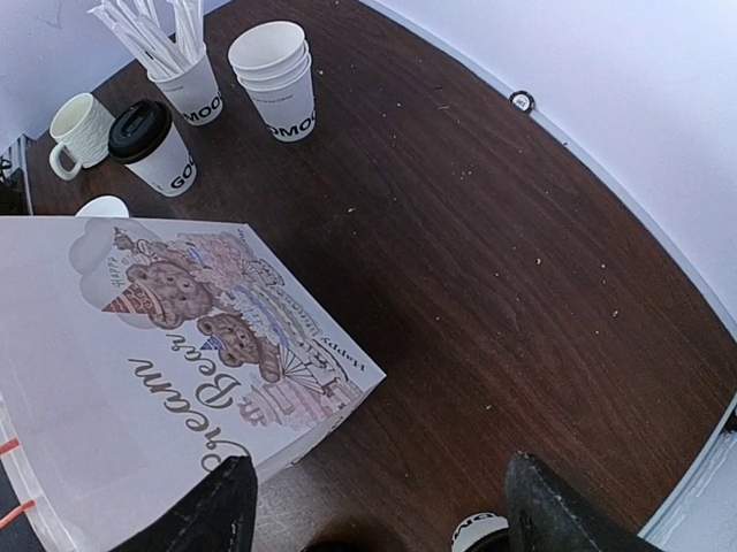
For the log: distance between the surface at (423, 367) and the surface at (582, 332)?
183 millimeters
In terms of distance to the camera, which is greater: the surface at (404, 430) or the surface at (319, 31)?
the surface at (319, 31)
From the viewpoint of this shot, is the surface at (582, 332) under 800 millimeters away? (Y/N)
Y
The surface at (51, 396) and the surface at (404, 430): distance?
312 millimeters
